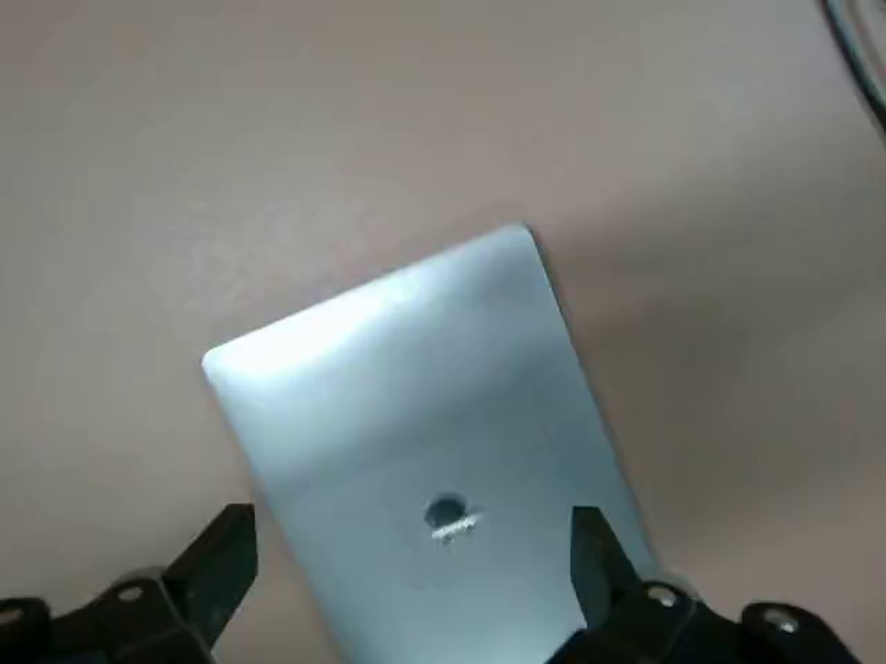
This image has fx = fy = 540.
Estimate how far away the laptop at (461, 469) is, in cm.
34.2
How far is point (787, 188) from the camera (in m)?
0.315
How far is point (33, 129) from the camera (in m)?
0.307
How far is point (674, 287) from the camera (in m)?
0.323
